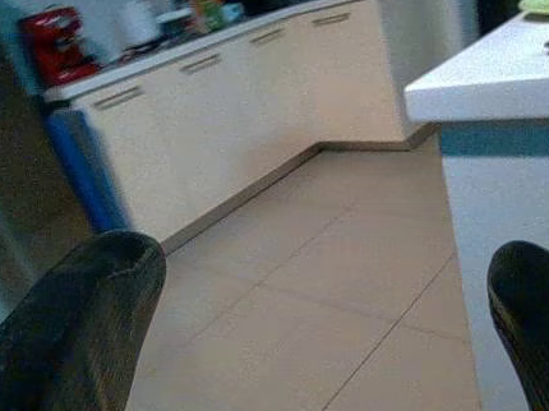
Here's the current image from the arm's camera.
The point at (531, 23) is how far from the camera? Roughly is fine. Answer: 23 inches
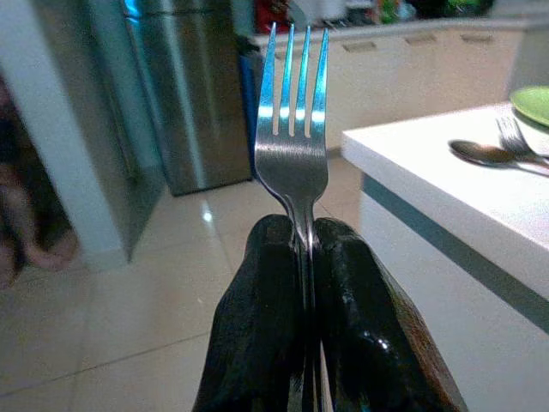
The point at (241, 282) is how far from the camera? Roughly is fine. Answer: 3 inches
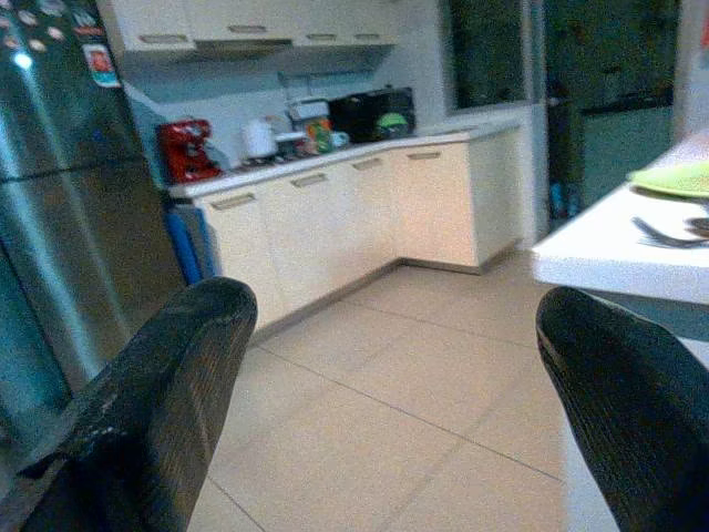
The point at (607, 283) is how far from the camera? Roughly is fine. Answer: 15 inches
